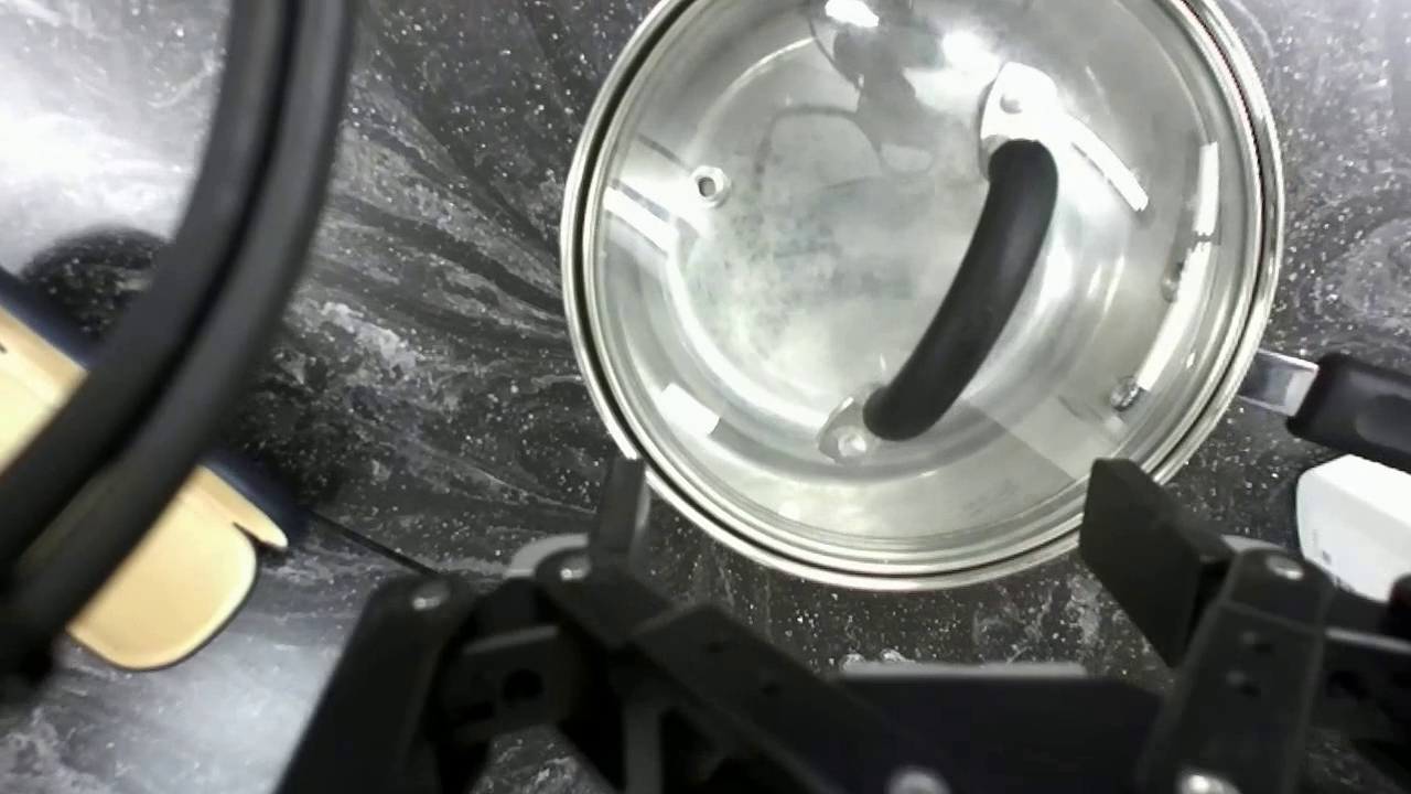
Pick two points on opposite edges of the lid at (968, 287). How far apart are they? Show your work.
Actual size ≈ 17.2 cm
Edge pixels: (568, 287), (1271, 287)
Size in pixels = 1271 − 568 = 703 px
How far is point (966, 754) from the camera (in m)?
0.08
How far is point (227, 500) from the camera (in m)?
0.30
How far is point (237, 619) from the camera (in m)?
0.35
